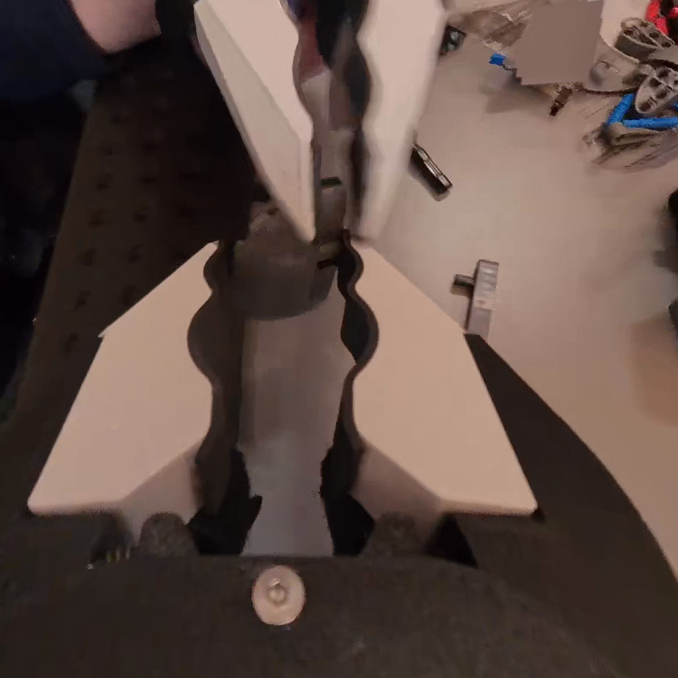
- distance from camera to the spot at [43, 269] (inches): 11.9
- distance from camera to the spot at [330, 424] (inches): 7.5
- distance from camera to the spot at [223, 24] (inches): 3.8
- distance from camera to the spot at [634, 66] (inches): 9.3
- distance from camera to the spot at [1, 111] (inches): 11.5
- distance from camera to the spot at [589, 242] (inches): 8.2
- camera range to the spot at [474, 153] (inches): 8.9
- the spot at [589, 242]–the spot at [634, 66] distance (inches): 4.3
